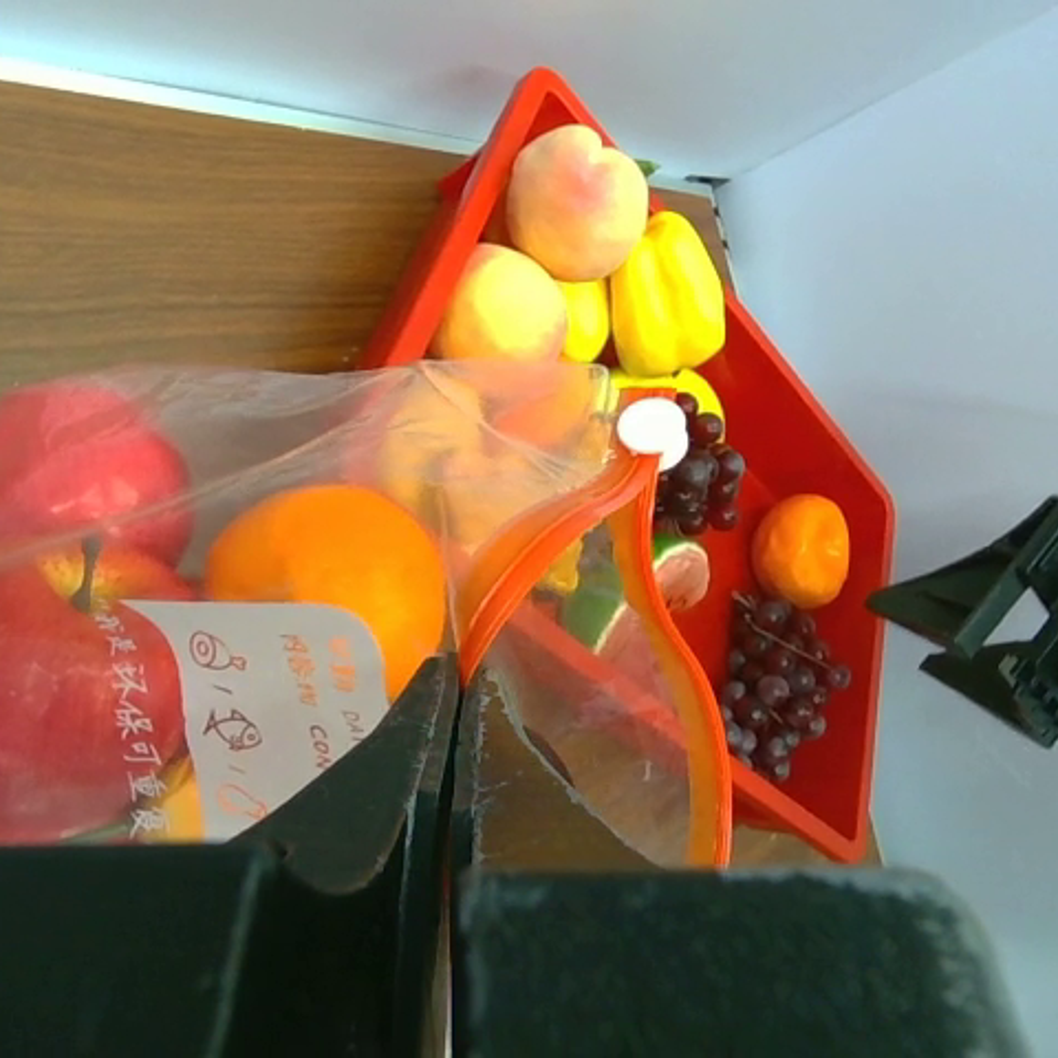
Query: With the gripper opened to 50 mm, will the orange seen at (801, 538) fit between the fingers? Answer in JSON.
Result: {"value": false}
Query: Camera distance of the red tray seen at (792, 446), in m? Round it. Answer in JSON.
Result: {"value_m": 0.64}
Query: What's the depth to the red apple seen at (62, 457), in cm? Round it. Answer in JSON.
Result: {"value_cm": 26}
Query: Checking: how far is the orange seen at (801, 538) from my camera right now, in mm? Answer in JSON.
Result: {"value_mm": 619}
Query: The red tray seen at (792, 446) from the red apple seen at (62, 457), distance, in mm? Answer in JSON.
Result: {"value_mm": 518}
